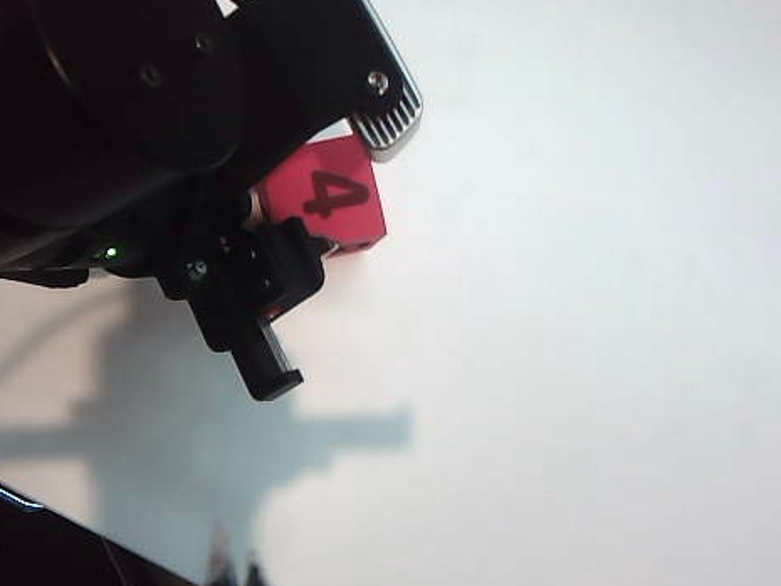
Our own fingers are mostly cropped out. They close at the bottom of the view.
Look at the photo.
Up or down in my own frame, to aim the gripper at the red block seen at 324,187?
down
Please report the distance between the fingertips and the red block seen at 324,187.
0.263 m
